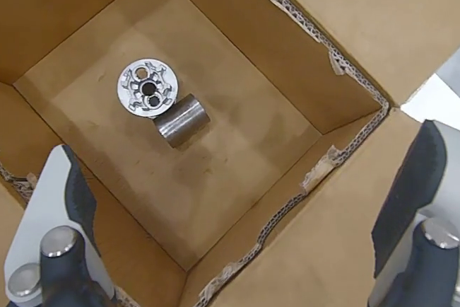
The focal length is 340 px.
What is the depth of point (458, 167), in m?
0.084
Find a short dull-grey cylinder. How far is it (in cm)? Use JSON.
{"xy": [183, 122], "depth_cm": 34.6}
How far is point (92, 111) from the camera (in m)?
0.370
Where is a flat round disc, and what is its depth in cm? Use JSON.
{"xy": [148, 88], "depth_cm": 33.2}
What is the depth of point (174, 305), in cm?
26.4
